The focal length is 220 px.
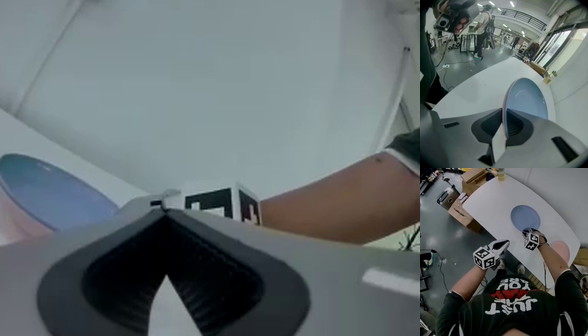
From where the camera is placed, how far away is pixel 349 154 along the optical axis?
1419 mm

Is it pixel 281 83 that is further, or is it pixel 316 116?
pixel 316 116

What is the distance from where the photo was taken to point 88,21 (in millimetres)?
509

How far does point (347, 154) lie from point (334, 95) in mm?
464

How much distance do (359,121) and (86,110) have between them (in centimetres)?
156.5

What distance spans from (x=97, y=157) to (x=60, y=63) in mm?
336

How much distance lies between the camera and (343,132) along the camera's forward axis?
4.247 feet

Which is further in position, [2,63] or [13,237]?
[2,63]

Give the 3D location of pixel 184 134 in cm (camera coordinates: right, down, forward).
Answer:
(-9.1, -12.0, 81.3)

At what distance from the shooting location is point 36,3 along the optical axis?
0.410 m

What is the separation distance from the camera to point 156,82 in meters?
0.688

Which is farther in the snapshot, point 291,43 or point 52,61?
point 291,43

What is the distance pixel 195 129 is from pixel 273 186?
1.790ft

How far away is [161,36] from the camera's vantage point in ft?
2.056

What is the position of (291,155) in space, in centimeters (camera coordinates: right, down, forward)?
(40.6, -5.1, 112.2)

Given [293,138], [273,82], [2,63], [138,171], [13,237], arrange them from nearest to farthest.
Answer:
[13,237] < [2,63] < [138,171] < [273,82] < [293,138]

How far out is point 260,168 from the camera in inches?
41.48

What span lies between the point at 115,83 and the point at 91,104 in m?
0.104

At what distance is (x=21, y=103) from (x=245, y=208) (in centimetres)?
71.5

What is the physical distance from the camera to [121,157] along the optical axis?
742 millimetres

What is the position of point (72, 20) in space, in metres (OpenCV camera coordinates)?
(-0.412, -0.427, 0.485)

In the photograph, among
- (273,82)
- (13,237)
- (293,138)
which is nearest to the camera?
(13,237)

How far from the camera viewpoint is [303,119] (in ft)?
3.502
